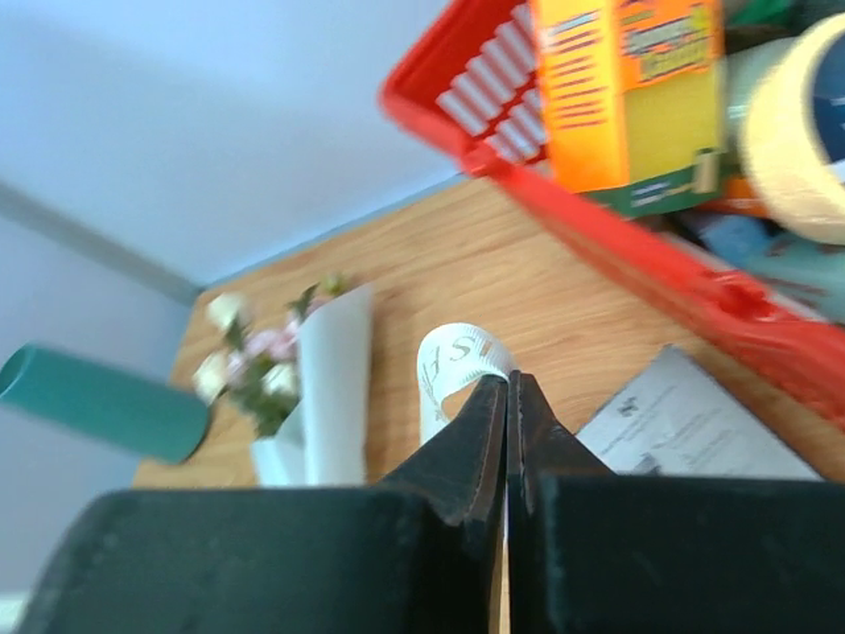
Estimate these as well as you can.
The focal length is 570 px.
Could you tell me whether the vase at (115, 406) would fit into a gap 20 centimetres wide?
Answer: Yes
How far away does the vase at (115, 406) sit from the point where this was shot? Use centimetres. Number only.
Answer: 65.8
